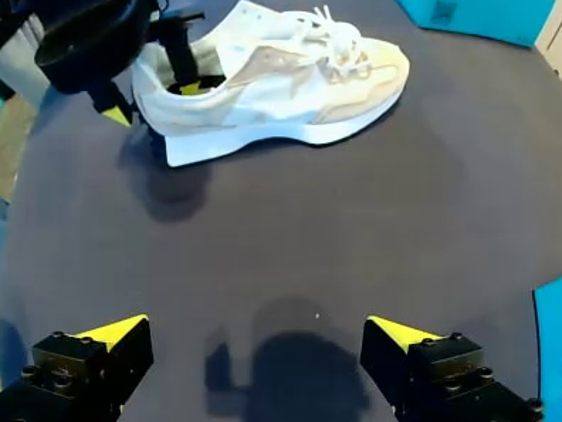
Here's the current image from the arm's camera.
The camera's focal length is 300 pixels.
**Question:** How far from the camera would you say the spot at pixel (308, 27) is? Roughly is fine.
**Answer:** approximately 24 cm

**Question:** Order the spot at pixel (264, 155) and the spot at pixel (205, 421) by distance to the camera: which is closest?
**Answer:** the spot at pixel (205, 421)

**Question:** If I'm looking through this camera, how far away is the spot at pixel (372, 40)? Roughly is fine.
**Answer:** approximately 27 cm

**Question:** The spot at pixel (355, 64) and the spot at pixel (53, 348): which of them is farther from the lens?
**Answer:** the spot at pixel (355, 64)

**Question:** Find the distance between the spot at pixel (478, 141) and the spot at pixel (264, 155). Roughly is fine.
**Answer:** approximately 26 cm

